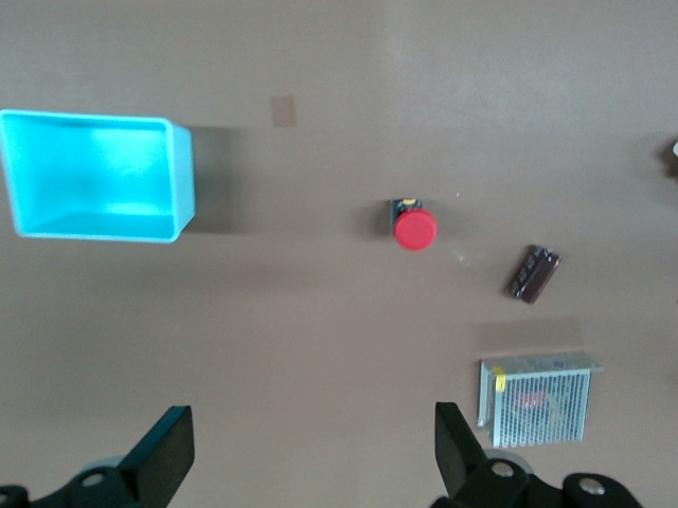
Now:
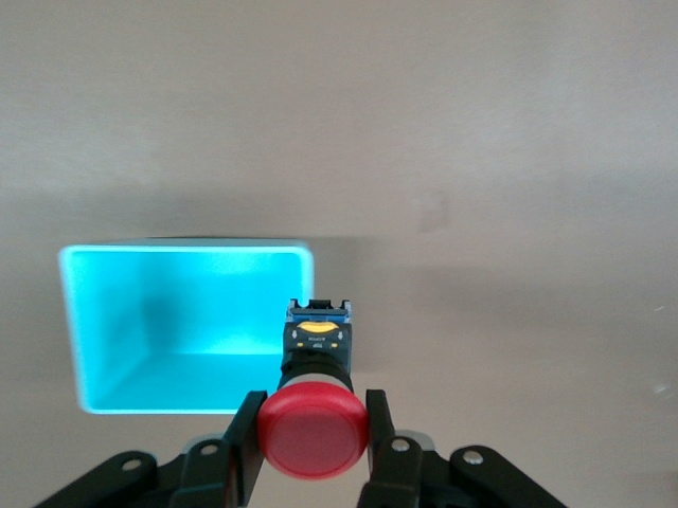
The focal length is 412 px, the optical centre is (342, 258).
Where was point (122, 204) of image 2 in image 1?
[49, 94]
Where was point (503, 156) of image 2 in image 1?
[335, 69]
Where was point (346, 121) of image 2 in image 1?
[216, 36]
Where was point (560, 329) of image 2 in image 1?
[384, 207]
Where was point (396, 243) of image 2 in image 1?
[257, 134]
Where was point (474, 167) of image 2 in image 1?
[313, 77]
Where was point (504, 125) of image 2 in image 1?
[335, 45]
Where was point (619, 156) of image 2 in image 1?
[422, 73]
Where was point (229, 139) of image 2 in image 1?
[128, 46]
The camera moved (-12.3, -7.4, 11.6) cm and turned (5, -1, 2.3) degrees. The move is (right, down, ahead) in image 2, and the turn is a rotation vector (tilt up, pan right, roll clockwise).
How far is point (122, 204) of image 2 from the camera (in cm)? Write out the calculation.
Same point in image 1: (49, 94)
Lens distortion: small
Corrected for the turn = (49, 94) rotated by (-5, 1, -2.3) degrees = (62, 147)
Shift in x = 62 - 122 = -60 px
Pixels from centre = 62 - 342 = -280 px
Depth = (focal length · move right - pixels from centre · move ahead) / shift = (412 · (-12.3) - (-280) · 11.6) / (-60) = (-5067.6 - (-3248)) / (-60) = -1819.6 / (-60) = 30.3 cm
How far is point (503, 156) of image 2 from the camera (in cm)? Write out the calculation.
Same point in image 1: (335, 69)
Lens distortion: small
Corrected for the turn = (335, 69) rotated by (-5, 1, -2.3) degrees = (336, 111)
Shift in x = 336 - 503 = -167 px
Pixels from centre = 336 - 342 = -6 px
Depth = (focal length · move right - pixels from centre · move ahead) / shift = (412 · (-12.3) - (-6) · 11.6) / (-167) = (-5067.6 - (-69.6)) / (-167) = -4998 / (-167) = 29.9 cm
